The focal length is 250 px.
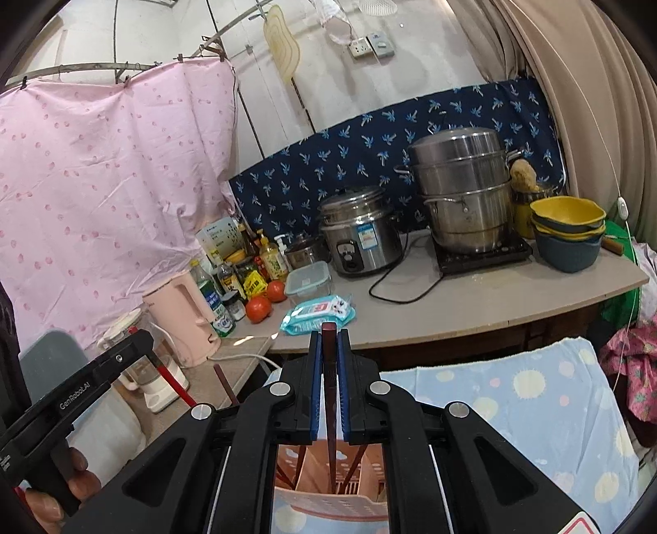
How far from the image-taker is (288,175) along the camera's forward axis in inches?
40.80

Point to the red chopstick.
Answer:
(174, 382)

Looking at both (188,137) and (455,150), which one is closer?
(455,150)

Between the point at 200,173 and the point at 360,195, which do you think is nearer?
the point at 360,195

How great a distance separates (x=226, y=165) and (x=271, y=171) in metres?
0.251

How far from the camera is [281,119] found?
3.337 ft

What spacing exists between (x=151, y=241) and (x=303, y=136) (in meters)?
0.781

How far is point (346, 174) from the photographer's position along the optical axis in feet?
3.157

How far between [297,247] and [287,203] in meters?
0.233

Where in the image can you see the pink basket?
[333, 499]

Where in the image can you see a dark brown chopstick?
(330, 369)

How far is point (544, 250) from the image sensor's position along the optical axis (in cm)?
49.3

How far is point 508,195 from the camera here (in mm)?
533

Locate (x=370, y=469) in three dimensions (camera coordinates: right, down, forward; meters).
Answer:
(0.045, 0.219, 0.226)

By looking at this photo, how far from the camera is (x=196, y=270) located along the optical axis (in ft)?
2.894

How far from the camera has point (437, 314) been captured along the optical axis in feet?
1.739

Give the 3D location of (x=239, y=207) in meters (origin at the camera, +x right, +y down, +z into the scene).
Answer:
(-0.454, -0.342, 1.181)

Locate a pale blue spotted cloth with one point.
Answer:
(534, 411)

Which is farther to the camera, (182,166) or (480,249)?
(182,166)

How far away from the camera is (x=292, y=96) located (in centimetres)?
94.9

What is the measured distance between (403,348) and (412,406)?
49.8 cm
